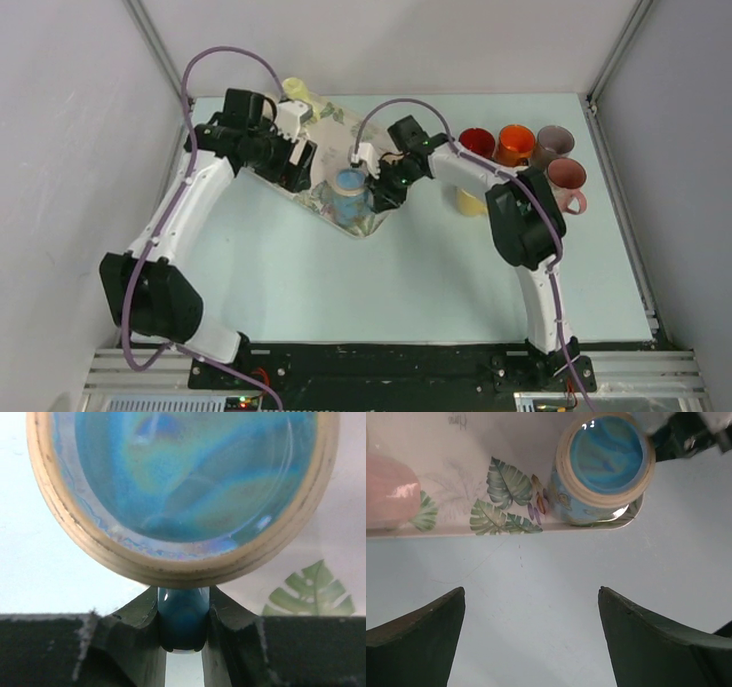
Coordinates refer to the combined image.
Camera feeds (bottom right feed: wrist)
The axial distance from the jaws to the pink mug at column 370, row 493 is 104 millimetres.
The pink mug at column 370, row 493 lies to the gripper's left.
